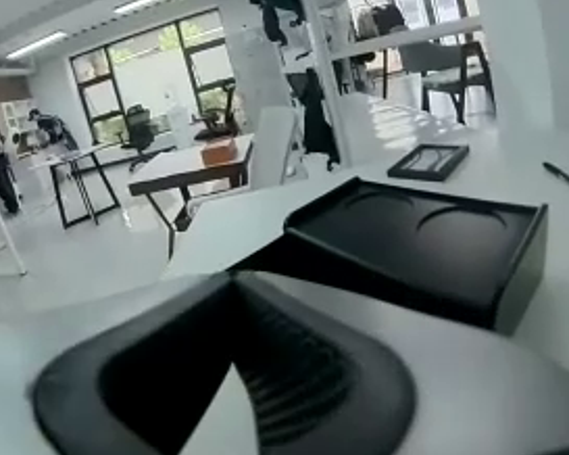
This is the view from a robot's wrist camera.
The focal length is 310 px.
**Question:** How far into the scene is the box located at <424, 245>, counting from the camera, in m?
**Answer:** That's 0.29 m.

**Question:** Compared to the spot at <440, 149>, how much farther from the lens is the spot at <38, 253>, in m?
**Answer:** It's 1.82 m deeper.

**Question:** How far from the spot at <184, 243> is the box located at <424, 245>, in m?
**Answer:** The distance is about 0.41 m.

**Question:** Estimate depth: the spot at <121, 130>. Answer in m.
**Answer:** Approximately 3.79 m.

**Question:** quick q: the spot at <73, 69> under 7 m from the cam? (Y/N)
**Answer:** Y

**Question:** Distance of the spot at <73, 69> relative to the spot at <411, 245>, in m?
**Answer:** It comes to 4.78 m.

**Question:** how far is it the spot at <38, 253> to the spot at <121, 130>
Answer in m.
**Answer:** It comes to 2.11 m.

